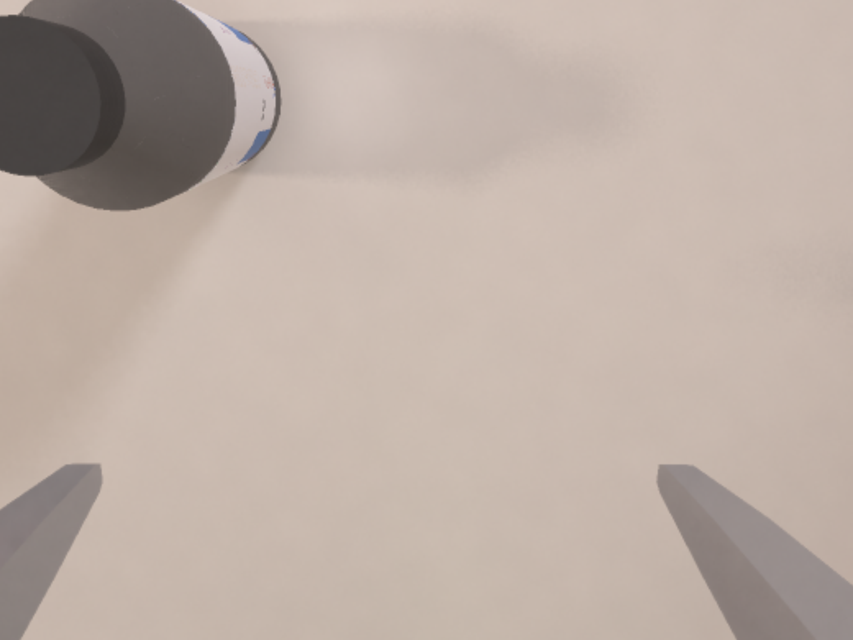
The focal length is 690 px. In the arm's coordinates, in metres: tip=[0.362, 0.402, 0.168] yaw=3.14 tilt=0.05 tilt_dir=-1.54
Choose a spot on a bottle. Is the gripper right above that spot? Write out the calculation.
Bottle: pixel (110, 94)
Going straight down, the gripper lands at: (382, 239)
Error right in the image ~ -0.054 m
Error up in the image ~ 0.057 m
Image right, in the arm's axes = (cos(yaw), sin(yaw)) = (cos(3.14), sin(3.14)) = (-1.000, 0.002)
Image up, in the arm's axes = (-sin(yaw), cos(yaw)) = (-0.002, -1.000)
Move = error right * image right + error up * image up = -0.054 * (-1.000, 0.002) + 0.057 * (-0.002, -1.000) = (0.054, -0.057) m
New position = tip + move = (0.362, 0.402) + (0.054, -0.057) = (0.416, 0.345) m
Distance to move = sqrt(0.054**2 + (-0.057)**2) = 0.079 m
Lined up (within 0.02 m)? 0.079 >= 0.02, so no
